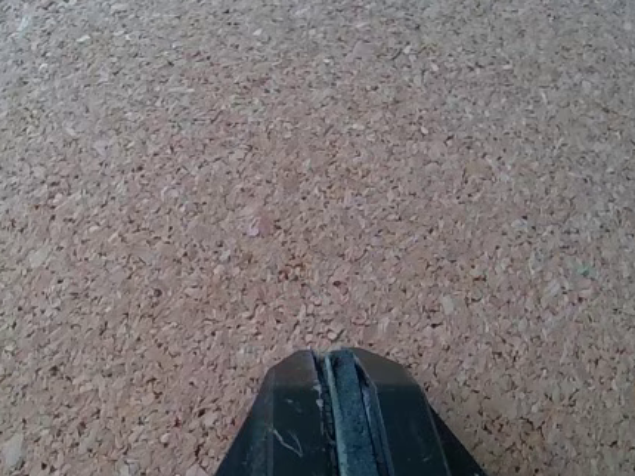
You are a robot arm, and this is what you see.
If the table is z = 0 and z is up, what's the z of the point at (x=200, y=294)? 0 inches
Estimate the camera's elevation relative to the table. 4 inches
